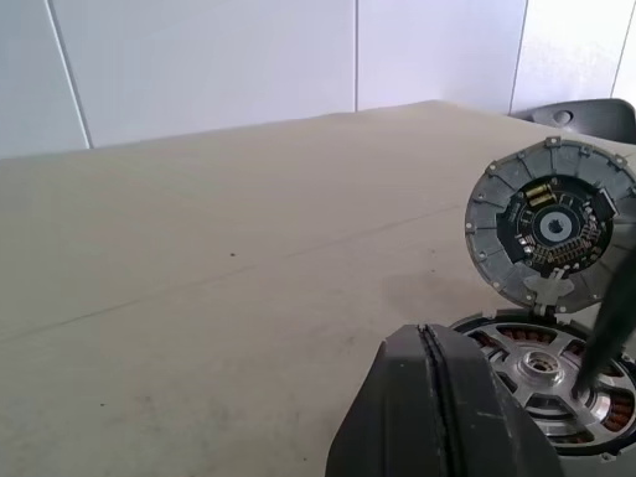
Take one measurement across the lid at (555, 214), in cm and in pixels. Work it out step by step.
Actual size: about 7.2 cm
Edge pixels: (503, 295), (599, 148)
Size in the image = sqrt((599 - 503)^2 + (295 - 148)^2) = 176 px
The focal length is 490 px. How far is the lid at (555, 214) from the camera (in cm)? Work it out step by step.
Depth = focal length * actual size / size in the image = 490 * 7.2 / 176 = 20.0 cm
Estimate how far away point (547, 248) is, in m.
0.207
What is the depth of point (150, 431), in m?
0.197
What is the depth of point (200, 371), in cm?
22.9
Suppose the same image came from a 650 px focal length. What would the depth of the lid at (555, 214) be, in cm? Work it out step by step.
Depth = focal length * actual size / size in the image = 650 * 7.2 / 176 = 26.6 cm
